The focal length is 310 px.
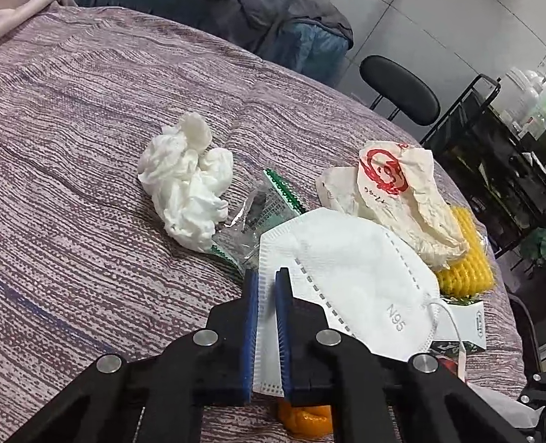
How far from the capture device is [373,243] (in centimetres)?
15.5

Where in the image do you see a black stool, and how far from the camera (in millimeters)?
(398,90), 902 millimeters

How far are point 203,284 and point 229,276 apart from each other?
0.054 feet

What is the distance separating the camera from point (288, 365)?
76 mm

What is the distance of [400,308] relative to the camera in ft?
0.482

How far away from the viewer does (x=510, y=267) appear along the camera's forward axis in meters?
2.523

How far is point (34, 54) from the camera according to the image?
22.2 centimetres

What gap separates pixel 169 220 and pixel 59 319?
76mm

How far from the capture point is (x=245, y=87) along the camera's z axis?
304mm

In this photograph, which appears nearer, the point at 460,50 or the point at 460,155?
the point at 460,155

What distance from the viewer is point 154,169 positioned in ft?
0.499

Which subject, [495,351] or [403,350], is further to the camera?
[495,351]

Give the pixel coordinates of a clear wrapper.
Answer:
(257, 214)

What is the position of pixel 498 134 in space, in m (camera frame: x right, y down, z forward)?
(0.538, -0.196, 0.578)

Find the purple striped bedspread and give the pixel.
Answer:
(38, 173)

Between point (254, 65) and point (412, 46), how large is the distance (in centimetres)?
97.0

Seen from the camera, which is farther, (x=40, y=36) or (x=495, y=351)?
(x=40, y=36)

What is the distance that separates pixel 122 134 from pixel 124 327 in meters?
0.142

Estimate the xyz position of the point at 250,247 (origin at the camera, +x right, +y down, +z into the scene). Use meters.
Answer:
(-0.013, 0.015, 0.181)

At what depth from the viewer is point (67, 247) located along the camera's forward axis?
0.137m
